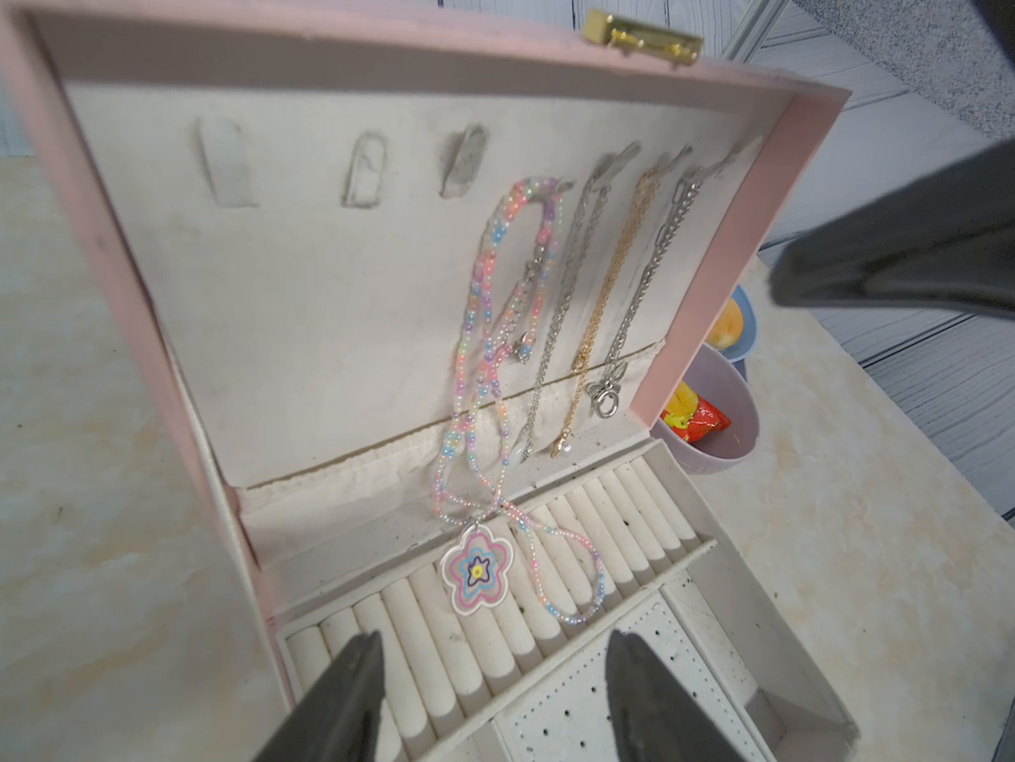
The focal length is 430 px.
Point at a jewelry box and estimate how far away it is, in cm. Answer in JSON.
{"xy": [284, 150], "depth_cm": 8.8}
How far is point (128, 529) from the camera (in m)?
0.221
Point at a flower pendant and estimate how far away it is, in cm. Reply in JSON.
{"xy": [475, 564], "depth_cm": 19.6}
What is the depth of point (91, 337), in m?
0.263
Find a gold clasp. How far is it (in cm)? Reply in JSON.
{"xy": [615, 31], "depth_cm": 9.6}
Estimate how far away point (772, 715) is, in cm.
25.0
